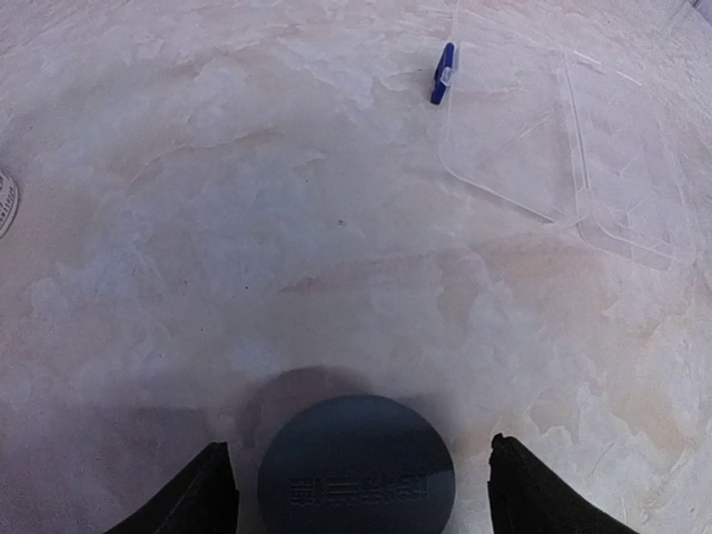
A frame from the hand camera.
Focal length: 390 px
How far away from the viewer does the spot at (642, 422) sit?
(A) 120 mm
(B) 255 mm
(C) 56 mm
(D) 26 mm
A
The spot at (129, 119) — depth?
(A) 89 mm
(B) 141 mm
B
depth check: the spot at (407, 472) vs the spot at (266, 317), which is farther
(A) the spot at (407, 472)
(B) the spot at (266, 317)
B
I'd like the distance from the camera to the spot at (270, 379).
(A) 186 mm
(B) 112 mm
B
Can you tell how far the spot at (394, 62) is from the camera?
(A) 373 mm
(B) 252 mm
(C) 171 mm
C
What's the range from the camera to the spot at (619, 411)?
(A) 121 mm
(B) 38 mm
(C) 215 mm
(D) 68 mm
A
